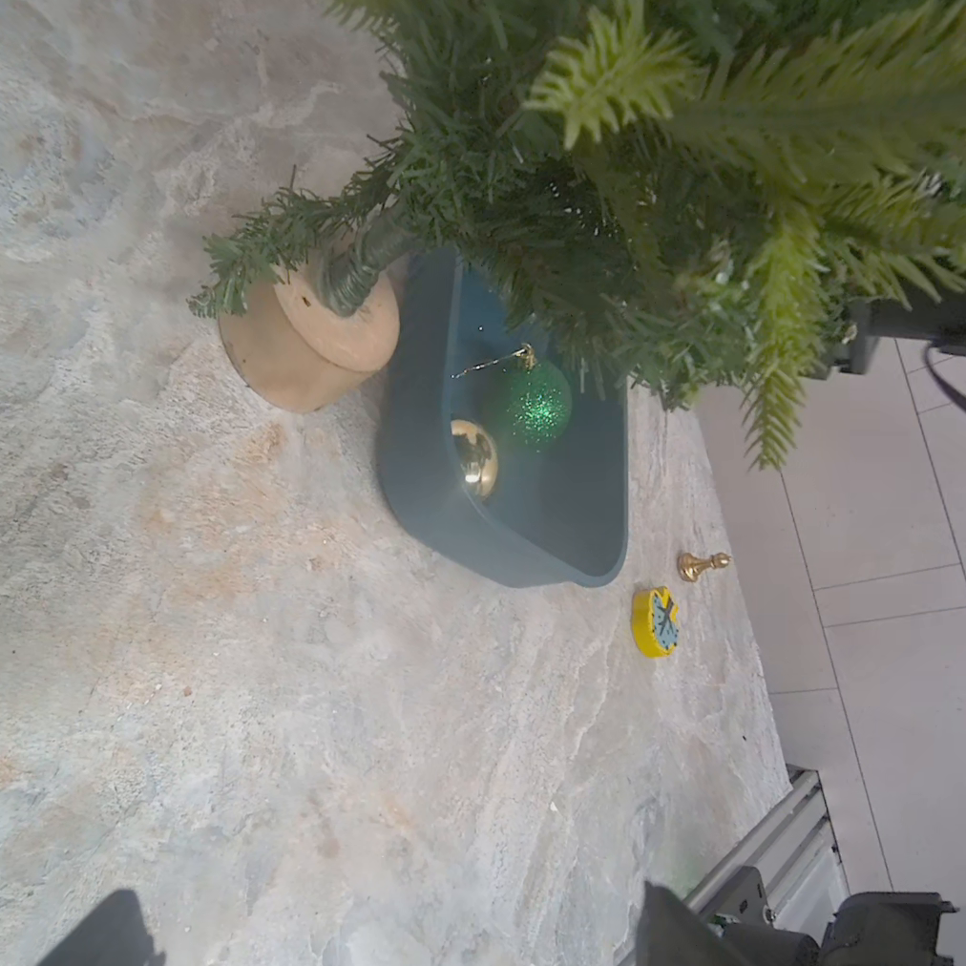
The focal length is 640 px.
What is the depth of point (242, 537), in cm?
29.3
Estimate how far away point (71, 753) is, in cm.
22.8
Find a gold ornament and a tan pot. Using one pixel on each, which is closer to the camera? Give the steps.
Gold ornament: at (475, 446), depth ≈ 33.9 cm
Tan pot: at (304, 354), depth ≈ 28.8 cm
Comparison: 28.8 < 33.9
Closer: tan pot
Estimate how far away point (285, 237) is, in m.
0.261
